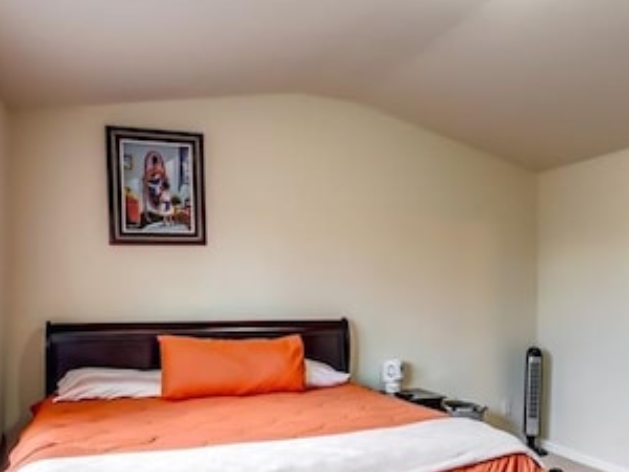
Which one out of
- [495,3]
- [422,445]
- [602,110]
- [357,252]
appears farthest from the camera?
[357,252]

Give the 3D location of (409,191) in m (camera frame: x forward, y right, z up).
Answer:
(4.61, 0.75, 0.32)

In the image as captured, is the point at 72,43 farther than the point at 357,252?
No

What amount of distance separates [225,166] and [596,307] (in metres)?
2.88

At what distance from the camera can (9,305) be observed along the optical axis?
11.9 ft

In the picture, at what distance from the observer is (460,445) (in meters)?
2.21

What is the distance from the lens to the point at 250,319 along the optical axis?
4.04 metres

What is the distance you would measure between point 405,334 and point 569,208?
165 cm

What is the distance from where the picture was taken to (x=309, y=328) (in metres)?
4.11

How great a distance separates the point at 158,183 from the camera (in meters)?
3.96

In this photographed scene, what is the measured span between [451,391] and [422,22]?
9.13 ft

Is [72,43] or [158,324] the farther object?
[158,324]

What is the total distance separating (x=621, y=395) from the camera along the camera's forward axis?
158 inches

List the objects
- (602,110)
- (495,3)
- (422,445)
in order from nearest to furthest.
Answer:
(422,445)
(495,3)
(602,110)

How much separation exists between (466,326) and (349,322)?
1.01m

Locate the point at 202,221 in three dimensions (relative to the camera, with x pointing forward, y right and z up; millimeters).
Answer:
(4028, -721, 78)

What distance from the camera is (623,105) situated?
3.52m

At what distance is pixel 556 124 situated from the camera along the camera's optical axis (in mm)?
3984

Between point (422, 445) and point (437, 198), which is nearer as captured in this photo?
point (422, 445)

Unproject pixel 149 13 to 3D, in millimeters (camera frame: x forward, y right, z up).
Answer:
(2657, -670, 906)

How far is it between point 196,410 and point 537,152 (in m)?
3.17

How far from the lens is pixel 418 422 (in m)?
2.53

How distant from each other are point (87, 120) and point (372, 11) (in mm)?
1997
